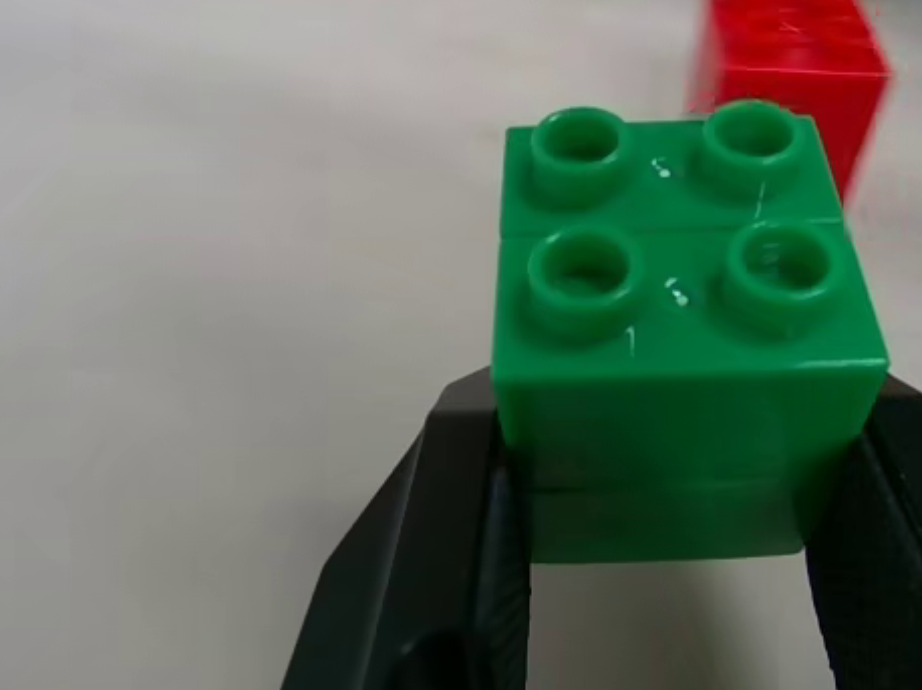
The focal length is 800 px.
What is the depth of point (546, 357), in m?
0.068
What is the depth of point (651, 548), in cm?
8.7
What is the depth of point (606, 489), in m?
0.078
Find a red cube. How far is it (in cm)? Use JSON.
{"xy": [794, 47], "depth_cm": 13.8}
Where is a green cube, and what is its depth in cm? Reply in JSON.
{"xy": [691, 349], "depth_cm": 6.8}
